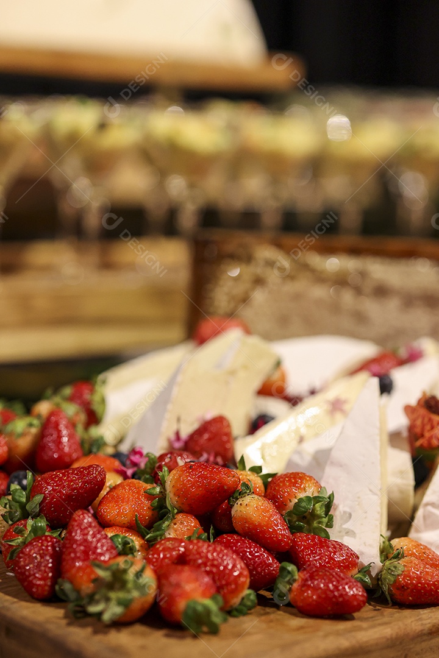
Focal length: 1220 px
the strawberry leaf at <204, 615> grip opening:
0.018 m
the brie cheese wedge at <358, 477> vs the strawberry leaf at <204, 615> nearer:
The strawberry leaf
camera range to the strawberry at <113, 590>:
0.491 m
